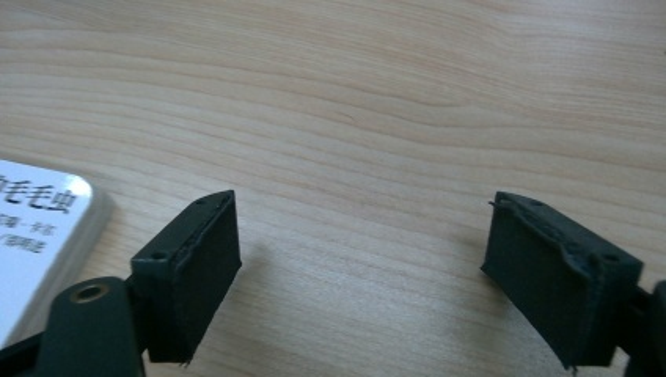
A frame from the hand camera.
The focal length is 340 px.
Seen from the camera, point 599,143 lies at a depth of 122 millimeters.
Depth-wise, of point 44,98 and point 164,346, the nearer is point 164,346.
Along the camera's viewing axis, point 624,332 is 59 millimeters out.
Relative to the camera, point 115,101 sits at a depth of 141 millimeters.
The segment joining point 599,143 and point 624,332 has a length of 88 millimeters.
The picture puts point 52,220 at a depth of 104 millimeters.
